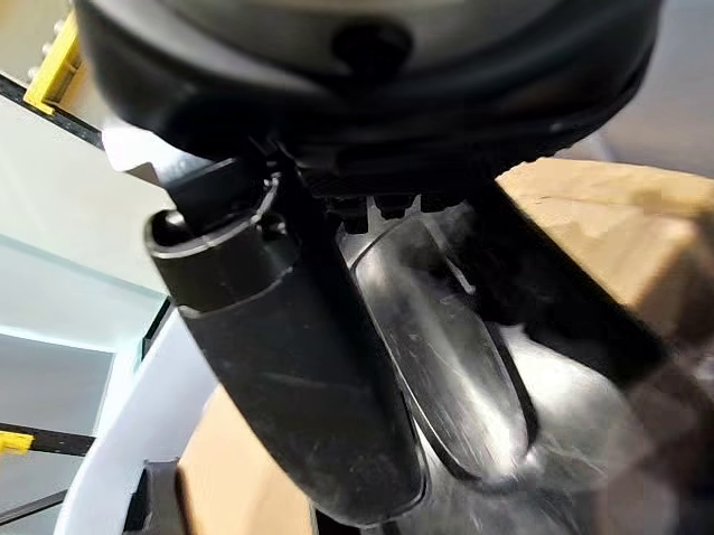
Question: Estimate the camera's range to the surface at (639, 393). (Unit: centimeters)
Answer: 10.7 cm

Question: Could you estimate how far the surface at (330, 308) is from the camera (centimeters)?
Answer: 6.6 cm

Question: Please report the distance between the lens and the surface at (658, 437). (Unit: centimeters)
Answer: 10.1 cm

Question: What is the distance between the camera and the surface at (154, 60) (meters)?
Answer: 0.043 m

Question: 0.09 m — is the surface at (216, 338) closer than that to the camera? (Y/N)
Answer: Y

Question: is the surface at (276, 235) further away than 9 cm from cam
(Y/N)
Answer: N

